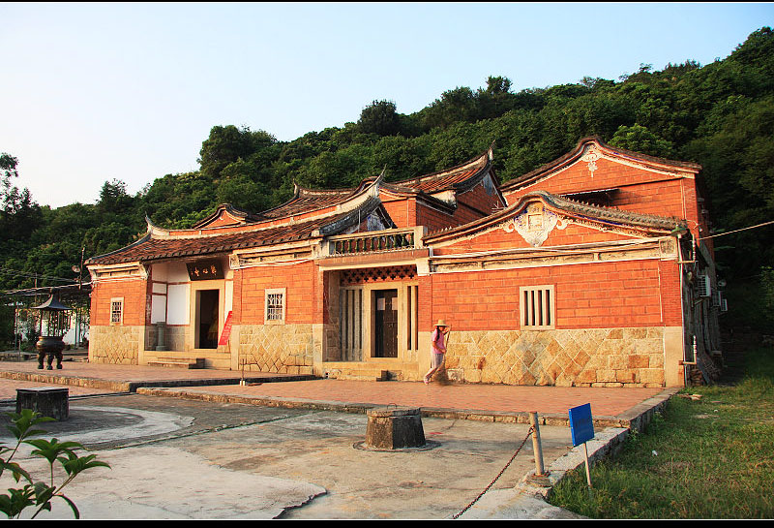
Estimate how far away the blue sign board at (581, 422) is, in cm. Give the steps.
Endpoints: (578, 405), (584, 443)
Real span ≈ 29.3 cm
Span in pixels = √((584 - 578)² + (443 - 405)²) = 38 px
Focal length ≈ 560 px
Distance = focal length · real span / span in pixels = 560 · 29.3 / 38 = 431.8 cm
